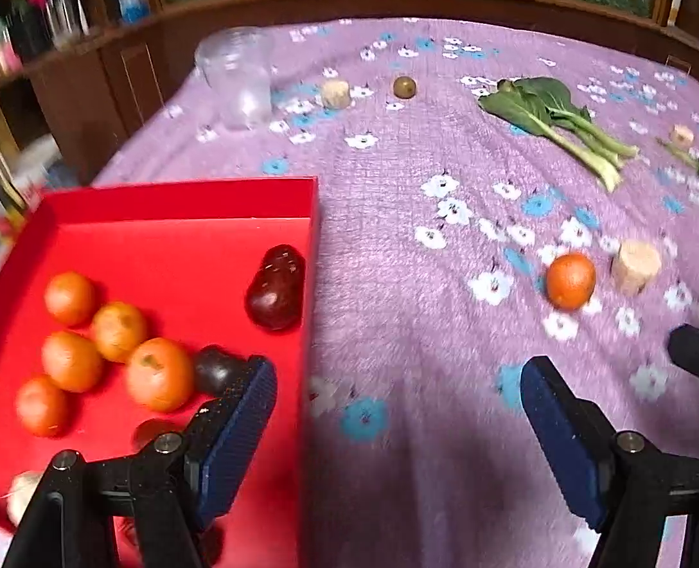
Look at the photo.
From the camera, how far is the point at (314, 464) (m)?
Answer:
About 0.169 m from the camera.
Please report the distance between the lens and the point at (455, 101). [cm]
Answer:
The point at (455, 101) sits about 35.6 cm away.
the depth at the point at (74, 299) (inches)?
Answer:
Approximately 7.8 in.
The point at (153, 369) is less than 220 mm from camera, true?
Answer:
yep
